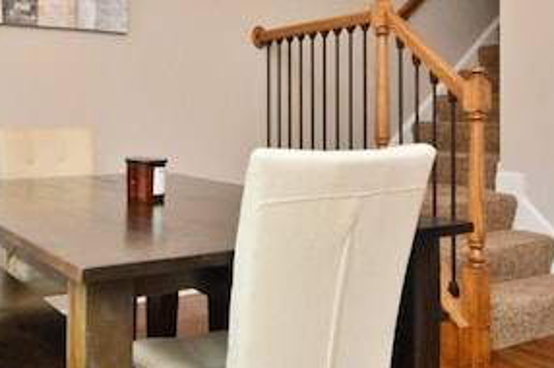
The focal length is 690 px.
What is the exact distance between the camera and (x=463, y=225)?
1690 mm

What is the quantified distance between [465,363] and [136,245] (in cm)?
187

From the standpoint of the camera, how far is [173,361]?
1.53 meters

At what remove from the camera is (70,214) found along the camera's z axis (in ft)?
5.52

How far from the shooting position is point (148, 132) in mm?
3537

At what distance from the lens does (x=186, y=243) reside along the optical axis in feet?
4.47

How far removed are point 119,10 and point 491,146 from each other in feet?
7.93

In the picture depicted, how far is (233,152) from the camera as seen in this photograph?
152 inches

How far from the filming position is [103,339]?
1237 millimetres

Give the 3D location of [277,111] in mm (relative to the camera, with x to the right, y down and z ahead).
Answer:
(1, -430, 4003)

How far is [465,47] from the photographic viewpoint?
16.6 feet

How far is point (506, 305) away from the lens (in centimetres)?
306

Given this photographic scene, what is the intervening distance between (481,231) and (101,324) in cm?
195

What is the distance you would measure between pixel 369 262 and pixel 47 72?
2359 mm

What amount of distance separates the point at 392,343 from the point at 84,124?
7.43 ft

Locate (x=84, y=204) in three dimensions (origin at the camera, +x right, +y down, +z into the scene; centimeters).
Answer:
(-53, 5, 186)

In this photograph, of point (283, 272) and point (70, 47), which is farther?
point (70, 47)

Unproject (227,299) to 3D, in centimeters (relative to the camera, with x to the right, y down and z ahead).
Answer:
(-15, 34, 209)

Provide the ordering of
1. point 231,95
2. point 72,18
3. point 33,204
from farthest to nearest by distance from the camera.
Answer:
point 231,95 > point 72,18 > point 33,204

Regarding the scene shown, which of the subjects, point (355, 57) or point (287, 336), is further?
point (355, 57)

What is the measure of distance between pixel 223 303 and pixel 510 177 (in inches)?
84.7

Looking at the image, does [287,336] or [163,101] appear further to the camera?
[163,101]

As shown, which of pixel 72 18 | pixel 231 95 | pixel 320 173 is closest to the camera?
pixel 320 173
